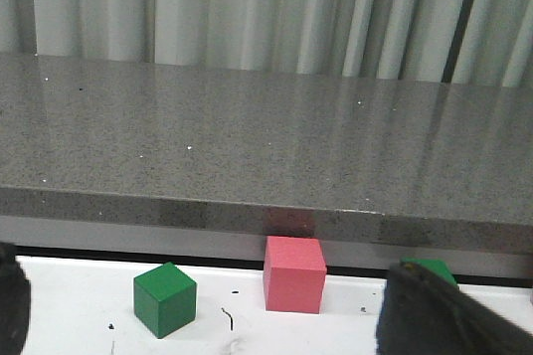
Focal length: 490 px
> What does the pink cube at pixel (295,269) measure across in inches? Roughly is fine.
3 in
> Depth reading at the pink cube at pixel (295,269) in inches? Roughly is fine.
20 in
